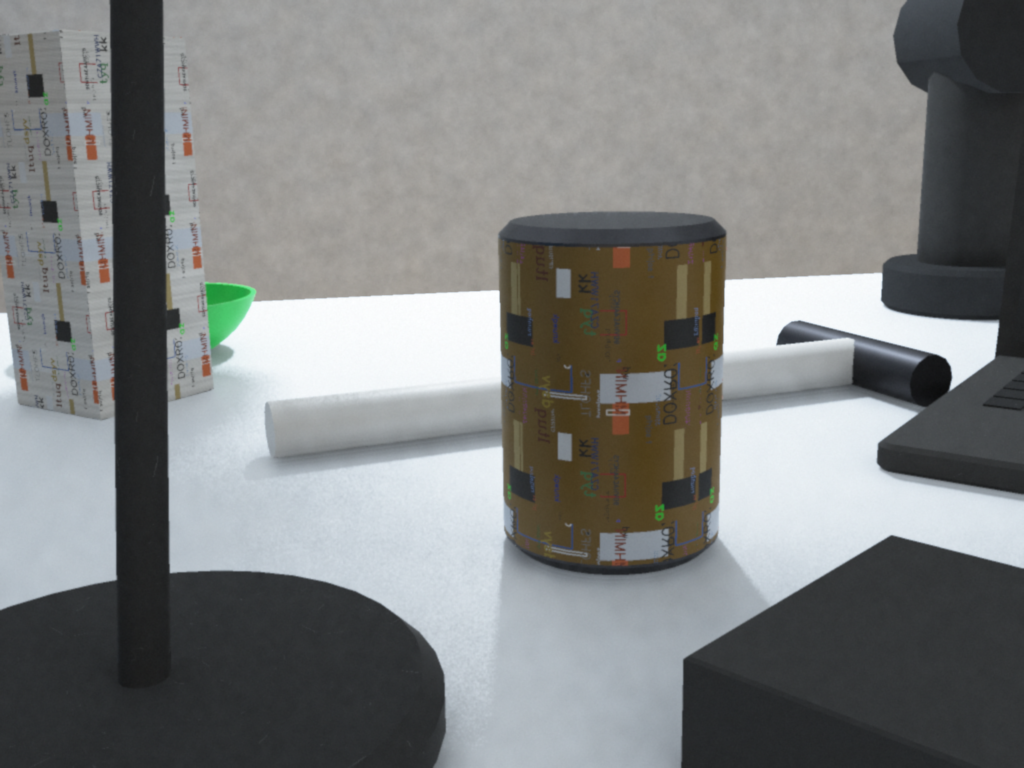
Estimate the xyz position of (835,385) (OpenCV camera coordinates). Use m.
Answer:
(0.172, 0.001, 0.586)

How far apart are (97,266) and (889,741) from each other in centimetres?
44.8

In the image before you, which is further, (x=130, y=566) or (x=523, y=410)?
(x=523, y=410)

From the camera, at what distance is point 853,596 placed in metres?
0.26

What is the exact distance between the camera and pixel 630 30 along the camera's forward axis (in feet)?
11.74

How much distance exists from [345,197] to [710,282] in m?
3.40

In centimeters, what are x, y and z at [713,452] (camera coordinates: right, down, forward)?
(6.5, 2.2, 35.7)

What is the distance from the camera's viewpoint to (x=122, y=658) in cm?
25.0

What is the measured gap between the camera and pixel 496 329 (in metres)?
0.78

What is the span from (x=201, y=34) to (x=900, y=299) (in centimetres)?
313.8

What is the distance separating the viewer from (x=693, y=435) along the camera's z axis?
0.35 metres

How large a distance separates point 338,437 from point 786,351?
23.8cm

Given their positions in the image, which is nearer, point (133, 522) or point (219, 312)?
point (133, 522)

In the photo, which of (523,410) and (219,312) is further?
(219,312)

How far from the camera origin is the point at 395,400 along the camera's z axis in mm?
489

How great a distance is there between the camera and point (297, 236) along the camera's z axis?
11.969 feet

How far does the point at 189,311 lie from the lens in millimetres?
590

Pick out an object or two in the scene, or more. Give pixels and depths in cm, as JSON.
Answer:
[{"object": "can", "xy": [612, 387], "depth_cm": 33.4}]
